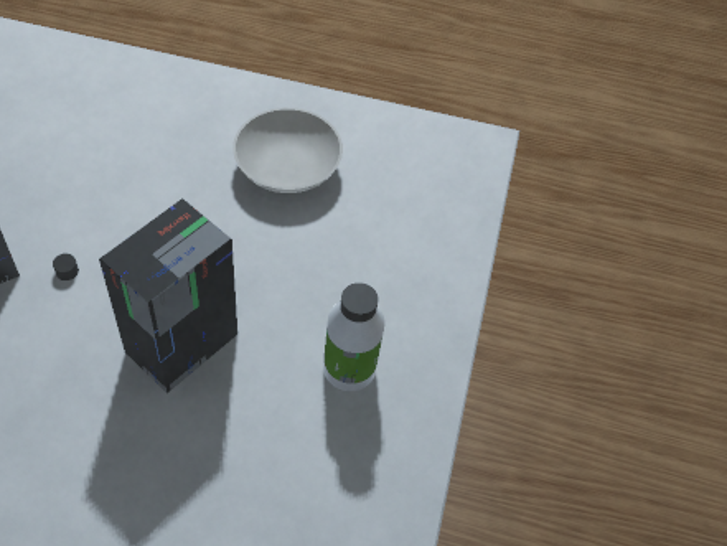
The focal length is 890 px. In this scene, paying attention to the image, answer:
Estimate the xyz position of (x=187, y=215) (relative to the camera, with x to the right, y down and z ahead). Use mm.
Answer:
(-142, -47, 712)

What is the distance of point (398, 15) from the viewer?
7.235ft

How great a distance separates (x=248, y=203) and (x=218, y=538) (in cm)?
35.0

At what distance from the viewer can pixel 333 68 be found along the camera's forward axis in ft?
6.832

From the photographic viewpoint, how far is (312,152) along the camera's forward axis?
0.954 meters

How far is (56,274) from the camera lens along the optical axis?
2.746 ft

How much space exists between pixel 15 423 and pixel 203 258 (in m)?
0.237

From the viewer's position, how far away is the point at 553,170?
1.954 metres

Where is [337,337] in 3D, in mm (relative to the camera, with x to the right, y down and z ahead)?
(-22, 53, 736)

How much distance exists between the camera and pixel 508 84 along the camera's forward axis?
2.095 metres

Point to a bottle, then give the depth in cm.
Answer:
[353, 338], 73.1 cm

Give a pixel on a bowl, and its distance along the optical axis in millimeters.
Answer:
[287,149], 955 millimeters

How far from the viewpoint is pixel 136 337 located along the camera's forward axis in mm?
743

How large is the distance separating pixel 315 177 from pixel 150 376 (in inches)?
10.99

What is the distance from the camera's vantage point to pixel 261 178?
0.925 metres

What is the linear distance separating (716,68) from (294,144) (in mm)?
1557
